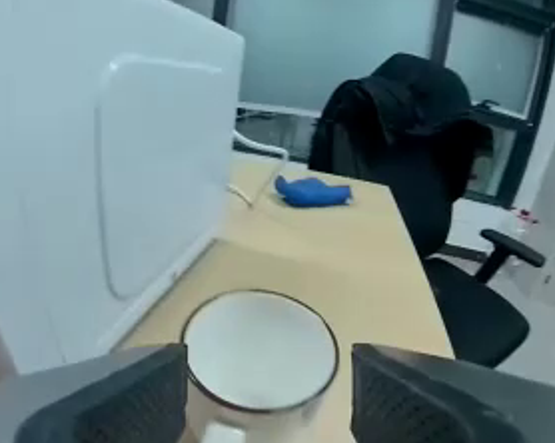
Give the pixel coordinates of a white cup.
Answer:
(260, 370)

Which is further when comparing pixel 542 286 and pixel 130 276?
pixel 542 286

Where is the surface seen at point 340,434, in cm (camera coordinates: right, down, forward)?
(4.7, 15.7, 19.7)

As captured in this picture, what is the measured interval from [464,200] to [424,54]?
4.026 feet

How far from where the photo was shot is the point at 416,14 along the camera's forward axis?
189.8 cm

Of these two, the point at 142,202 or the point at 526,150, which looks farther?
the point at 526,150

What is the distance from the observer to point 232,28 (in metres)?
2.225

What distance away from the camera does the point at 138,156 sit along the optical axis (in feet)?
0.608

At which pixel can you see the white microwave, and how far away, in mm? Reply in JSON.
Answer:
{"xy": [72, 150], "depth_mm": 131}

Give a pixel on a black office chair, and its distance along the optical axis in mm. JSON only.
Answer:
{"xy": [418, 142], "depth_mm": 894}

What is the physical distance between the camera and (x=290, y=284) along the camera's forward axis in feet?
1.132

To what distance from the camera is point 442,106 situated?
0.873 m

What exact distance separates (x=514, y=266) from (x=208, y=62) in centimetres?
248.0

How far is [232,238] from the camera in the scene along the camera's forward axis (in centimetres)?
41.8

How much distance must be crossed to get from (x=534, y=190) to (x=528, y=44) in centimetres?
113.4

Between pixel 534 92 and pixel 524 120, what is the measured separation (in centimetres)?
23.6

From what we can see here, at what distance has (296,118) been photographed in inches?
97.13

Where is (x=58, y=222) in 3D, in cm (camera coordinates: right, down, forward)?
(-11.2, 0.2, 13.4)

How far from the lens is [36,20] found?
89mm
